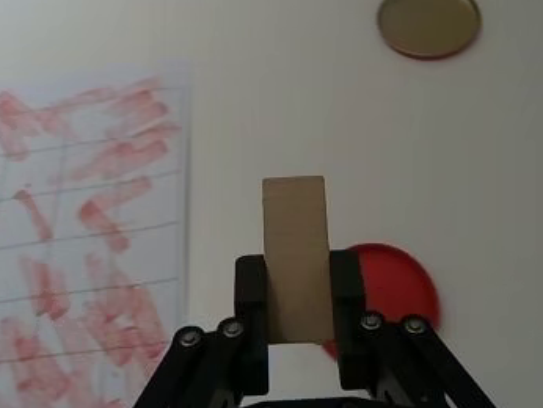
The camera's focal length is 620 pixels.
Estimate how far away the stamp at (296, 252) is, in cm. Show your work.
Actual size ≈ 4.4 cm
Edges: (292, 178), (302, 342)
Apparent size = sqrt((302 - 292)^2 + (342 - 178)^2) = 164 px
Distance = focal length * actual size / apparent size = 620 * 4.4 / 164 = 16.6 cm
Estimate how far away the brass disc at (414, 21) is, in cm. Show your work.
Actual size ≈ 6.7 cm
Edges: (377, 21), (482, 21)
Apparent size = 482 - 377 = 105 px
Distance = focal length * actual size / apparent size = 620 * 6.7 / 105 = 39.6 cm
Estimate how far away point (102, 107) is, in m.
0.409
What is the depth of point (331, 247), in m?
0.330
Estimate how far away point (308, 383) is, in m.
0.294
